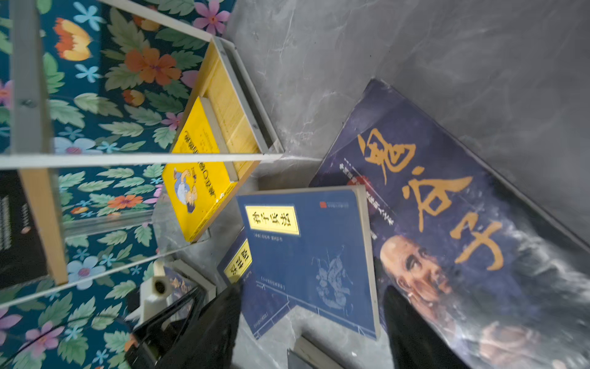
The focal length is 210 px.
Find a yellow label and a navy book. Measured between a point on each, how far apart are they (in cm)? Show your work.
Yellow label: pixel (267, 218), depth ≈ 26.0 cm
Navy book: pixel (308, 232), depth ≈ 22.2 cm
Difference across the image ≈ 5.2 cm
Depth difference = 26.0 − 22.2 = 3.8 cm
Total distance = √(difference across the image² + depth difference²) = √(5.2² + 3.8²) = 6.4 cm
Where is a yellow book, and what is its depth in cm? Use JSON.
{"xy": [197, 183], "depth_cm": 34.2}
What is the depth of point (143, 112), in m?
0.449
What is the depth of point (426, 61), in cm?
16.0
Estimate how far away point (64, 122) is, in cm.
40.0
